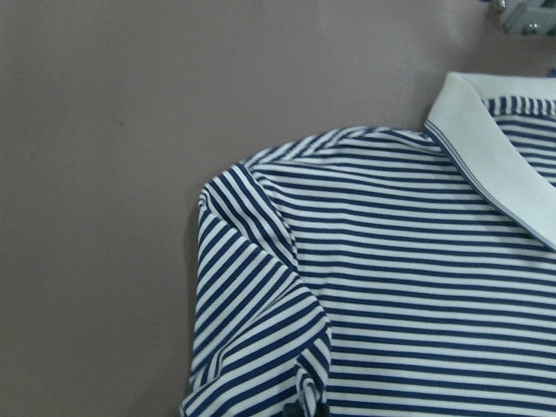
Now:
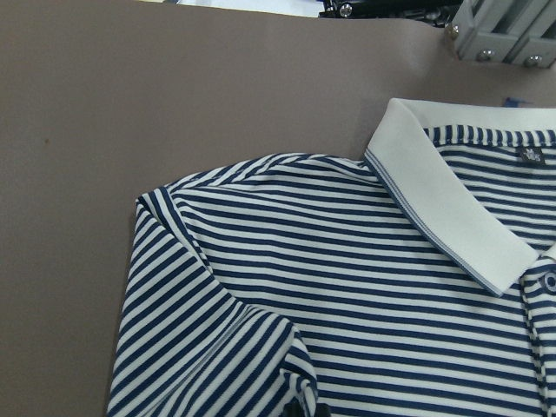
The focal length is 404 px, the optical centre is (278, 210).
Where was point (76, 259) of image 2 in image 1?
[168, 231]
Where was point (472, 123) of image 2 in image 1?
[524, 94]
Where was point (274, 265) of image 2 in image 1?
[347, 231]
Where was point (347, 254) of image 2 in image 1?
[414, 219]
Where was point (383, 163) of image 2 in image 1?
[445, 134]
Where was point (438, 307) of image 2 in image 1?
[500, 265]
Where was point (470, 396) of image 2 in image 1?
[533, 341]
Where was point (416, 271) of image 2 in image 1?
[477, 232]
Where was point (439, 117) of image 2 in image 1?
[494, 89]
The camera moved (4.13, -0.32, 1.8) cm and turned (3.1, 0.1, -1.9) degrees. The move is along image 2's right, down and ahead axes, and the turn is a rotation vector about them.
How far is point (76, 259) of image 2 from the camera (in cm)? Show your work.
Same point in image 1: (168, 231)
Lens distortion: small
With the camera's turn undone = (168, 231) rotated by (-3.1, -0.1, 1.9) degrees = (166, 249)
Parallax in x = 166 - 76 = 90 px
Pixels from centre = 166 - 278 = -112 px
Depth = (focal length · move right - pixels from centre · move ahead) / parallax = (404 · 4.13 - (-112) · 1.8) / 90 = (1668.52 - (-201.6)) / 90 = 1870.12 / 90 = 20.8 cm
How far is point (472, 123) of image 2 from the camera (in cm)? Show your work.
Same point in image 1: (524, 94)
Lens distortion: small
With the camera's turn undone = (524, 94) rotated by (-3.1, -0.1, 1.9) degrees = (523, 125)
Parallax in x = 523 - 472 = 51 px
Pixels from centre = 523 - 278 = 245 px
Depth = (focal length · move right - pixels from centre · move ahead) / parallax = (404 · 4.13 - 245 · 1.8) / 51 = (1668.52 - 441) / 51 = 1227.52 / 51 = 24.1 cm
